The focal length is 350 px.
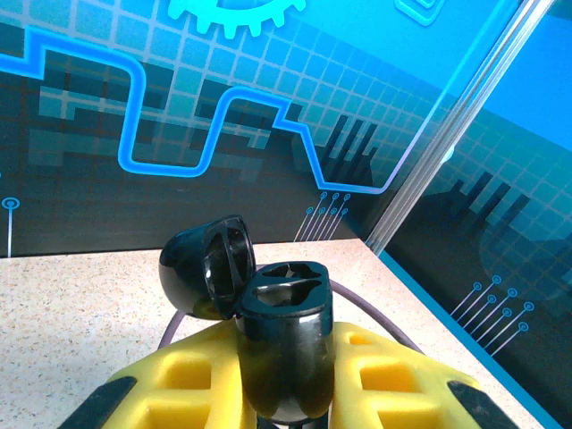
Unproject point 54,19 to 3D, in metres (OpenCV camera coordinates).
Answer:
(-0.230, -0.194, 0.343)

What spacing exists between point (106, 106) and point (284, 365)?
0.441m

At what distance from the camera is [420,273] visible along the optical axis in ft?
2.824

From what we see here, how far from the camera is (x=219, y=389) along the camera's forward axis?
0.059 m

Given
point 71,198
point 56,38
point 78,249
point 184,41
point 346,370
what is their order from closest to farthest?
point 346,370
point 56,38
point 184,41
point 71,198
point 78,249

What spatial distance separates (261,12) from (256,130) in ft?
0.537

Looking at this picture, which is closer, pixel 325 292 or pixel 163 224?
pixel 325 292

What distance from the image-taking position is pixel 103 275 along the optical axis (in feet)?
1.621

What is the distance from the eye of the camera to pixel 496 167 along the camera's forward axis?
0.727m

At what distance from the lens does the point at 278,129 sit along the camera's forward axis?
1.858 ft

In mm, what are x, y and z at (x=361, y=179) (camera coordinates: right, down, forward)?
(166, -76, 766)

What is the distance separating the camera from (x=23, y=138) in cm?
38.9

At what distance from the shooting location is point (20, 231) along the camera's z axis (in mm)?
447

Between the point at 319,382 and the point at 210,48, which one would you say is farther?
the point at 210,48

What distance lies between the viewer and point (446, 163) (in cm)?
80.9

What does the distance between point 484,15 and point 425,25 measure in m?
0.152

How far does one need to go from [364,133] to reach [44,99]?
51.7cm

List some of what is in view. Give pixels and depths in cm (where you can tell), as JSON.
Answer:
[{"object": "open black case", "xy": [284, 299]}, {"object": "silver metal post", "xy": [451, 125], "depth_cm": 77.8}, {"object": "dark blue see-through wall", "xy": [90, 107]}]
